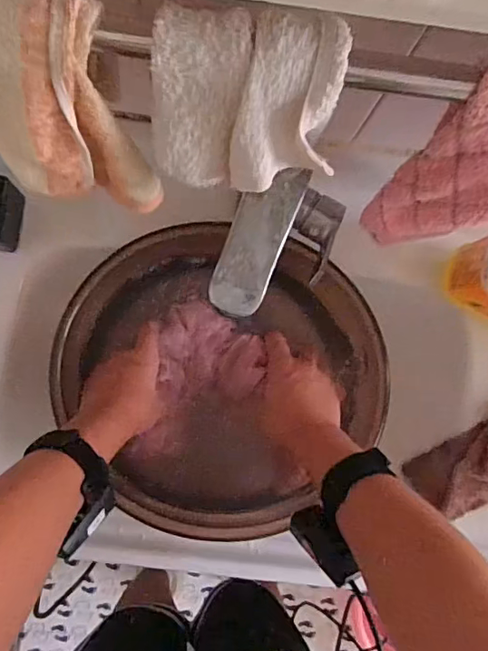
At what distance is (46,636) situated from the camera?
1.157 metres

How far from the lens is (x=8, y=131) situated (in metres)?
0.341

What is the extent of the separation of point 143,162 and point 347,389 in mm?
327

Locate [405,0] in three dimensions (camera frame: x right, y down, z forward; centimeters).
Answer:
(6.4, -13.0, 21.7)

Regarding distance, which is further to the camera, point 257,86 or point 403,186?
point 403,186

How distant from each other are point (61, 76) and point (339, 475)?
35.0 centimetres

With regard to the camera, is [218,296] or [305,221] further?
[305,221]

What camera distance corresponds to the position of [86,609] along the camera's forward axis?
3.832ft

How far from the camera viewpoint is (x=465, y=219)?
0.394m

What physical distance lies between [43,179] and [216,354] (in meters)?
0.254

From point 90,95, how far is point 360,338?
0.373 m

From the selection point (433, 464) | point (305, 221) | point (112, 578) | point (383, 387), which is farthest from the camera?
point (112, 578)

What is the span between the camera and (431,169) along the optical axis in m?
0.364

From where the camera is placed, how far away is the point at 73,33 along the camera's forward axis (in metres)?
0.263

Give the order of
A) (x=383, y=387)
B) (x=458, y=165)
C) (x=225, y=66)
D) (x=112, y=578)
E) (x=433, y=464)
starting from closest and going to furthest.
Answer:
1. (x=225, y=66)
2. (x=458, y=165)
3. (x=383, y=387)
4. (x=433, y=464)
5. (x=112, y=578)

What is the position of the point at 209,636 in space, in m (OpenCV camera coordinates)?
(-0.052, 0.456, 0.741)

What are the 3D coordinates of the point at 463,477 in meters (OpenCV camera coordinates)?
(0.239, 0.167, 0.580)

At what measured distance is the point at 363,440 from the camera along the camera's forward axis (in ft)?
1.809

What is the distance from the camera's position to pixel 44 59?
0.881 ft

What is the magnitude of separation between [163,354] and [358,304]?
21.5 centimetres

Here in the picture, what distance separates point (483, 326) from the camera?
1.962ft

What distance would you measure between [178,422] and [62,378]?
0.421 feet

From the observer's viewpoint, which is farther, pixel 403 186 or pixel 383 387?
pixel 383 387
